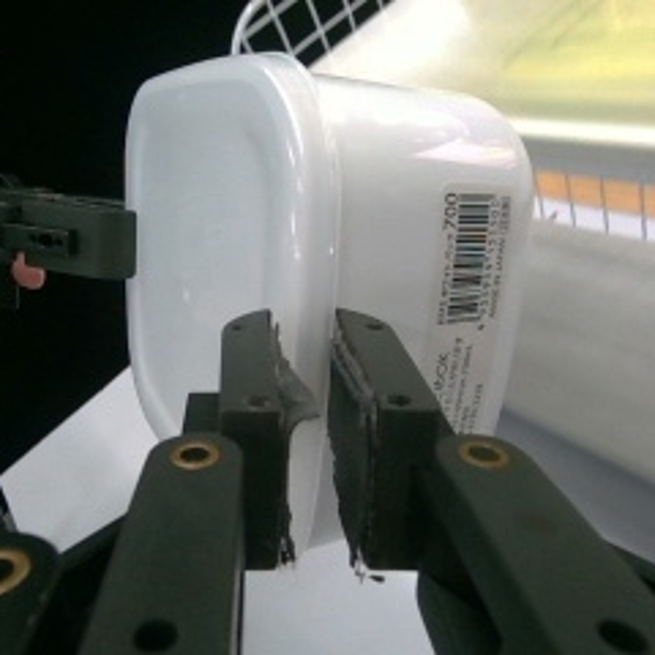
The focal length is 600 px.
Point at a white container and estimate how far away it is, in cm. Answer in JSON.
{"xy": [328, 192], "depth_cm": 11.3}
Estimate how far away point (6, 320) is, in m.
1.149
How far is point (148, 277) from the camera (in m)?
0.201
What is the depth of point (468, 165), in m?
0.146
